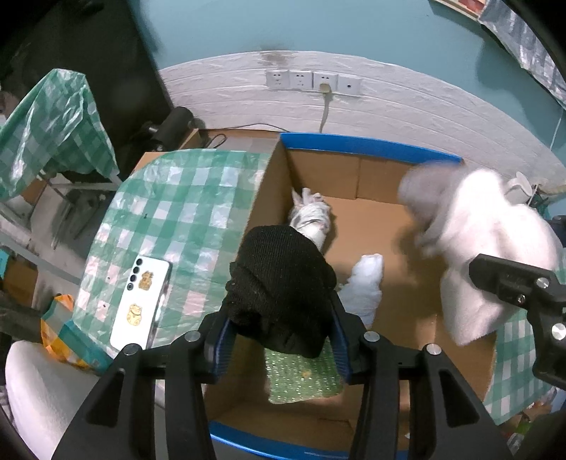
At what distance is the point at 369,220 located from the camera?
28.2cm

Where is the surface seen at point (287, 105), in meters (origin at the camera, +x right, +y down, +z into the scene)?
(0.026, -0.520, 0.737)

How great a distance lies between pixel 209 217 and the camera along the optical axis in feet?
1.066

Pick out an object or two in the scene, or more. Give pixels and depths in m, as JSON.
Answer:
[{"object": "black knit hat", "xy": [279, 287], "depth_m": 0.083}, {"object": "open cardboard box", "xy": [357, 145], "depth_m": 0.214}, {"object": "white phone", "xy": [139, 301], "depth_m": 0.264}, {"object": "green checked tablecloth", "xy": [176, 212], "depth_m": 0.337}, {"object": "green bubble-wrap pouch", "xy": [304, 375], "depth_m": 0.185}]

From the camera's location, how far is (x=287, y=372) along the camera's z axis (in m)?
0.191

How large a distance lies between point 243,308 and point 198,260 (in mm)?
239

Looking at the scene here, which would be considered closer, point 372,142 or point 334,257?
point 372,142

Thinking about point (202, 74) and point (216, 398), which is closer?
point (216, 398)

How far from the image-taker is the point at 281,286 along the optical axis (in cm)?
8.3

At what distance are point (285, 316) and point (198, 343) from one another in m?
0.035

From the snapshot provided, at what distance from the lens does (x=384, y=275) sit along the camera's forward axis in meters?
0.248

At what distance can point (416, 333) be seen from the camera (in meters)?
0.208

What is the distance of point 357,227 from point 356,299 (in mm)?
113

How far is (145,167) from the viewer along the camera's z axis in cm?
35.7

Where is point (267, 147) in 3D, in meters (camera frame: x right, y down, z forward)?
(-0.058, -0.388, 0.873)

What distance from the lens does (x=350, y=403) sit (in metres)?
0.185

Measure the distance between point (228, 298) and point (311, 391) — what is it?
0.157 m

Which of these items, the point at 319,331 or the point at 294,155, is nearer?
the point at 319,331
